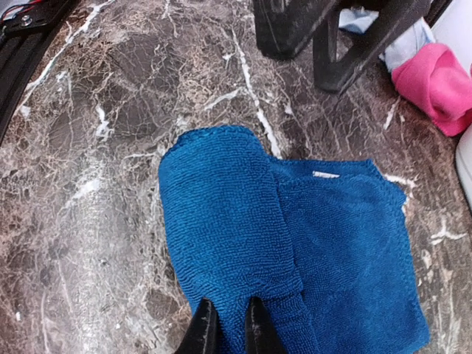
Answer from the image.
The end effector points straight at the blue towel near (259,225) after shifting 1cm to the right and 3cm up.
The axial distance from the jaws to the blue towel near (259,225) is 1cm.
